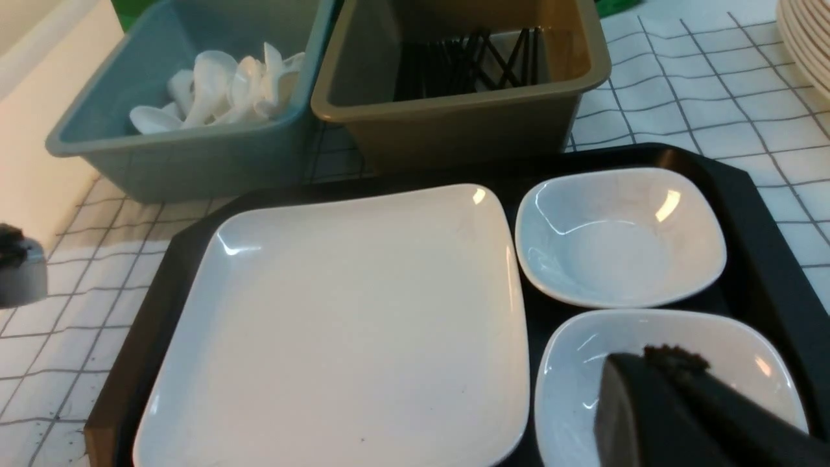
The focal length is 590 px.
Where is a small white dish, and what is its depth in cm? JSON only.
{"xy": [620, 245], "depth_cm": 42.4}
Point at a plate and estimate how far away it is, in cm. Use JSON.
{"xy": [347, 357], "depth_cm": 40.1}
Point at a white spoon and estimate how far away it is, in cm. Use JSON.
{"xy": [151, 120], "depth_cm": 58.4}
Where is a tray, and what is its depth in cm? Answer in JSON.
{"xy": [762, 294], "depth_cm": 35.3}
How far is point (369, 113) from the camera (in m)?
0.452
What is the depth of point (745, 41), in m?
0.595
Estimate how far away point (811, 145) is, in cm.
46.9
